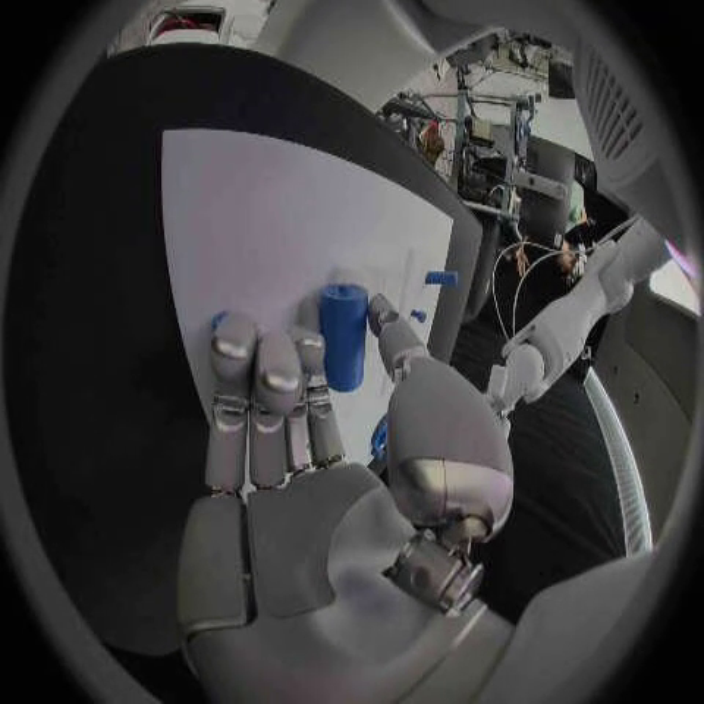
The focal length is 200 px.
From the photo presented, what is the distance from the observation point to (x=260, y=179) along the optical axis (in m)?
0.09

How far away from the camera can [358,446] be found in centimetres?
30.5

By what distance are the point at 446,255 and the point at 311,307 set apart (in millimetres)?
294

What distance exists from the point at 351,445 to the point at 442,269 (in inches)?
11.13

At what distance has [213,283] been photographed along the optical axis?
0.09 metres

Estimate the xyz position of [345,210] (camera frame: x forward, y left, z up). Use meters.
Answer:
(0.134, 0.001, 0.084)

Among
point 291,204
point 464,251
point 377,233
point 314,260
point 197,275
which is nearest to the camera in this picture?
point 197,275

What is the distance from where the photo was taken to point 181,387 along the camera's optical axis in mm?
95

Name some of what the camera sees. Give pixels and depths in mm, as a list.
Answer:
- board (264,207): 95 mm
- blue cylinder (345,333): 143 mm

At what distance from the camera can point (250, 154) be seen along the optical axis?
0.252 ft

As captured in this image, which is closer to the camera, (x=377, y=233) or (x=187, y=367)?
(x=187, y=367)

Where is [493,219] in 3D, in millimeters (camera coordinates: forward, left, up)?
(981, -974, 697)

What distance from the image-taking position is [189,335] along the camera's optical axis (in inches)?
3.45

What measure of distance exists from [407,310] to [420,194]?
119 mm

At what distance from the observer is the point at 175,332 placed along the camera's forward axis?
0.274 feet

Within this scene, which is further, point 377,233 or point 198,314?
point 377,233

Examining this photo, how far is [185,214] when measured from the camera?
0.07m

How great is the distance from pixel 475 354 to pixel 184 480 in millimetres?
2417
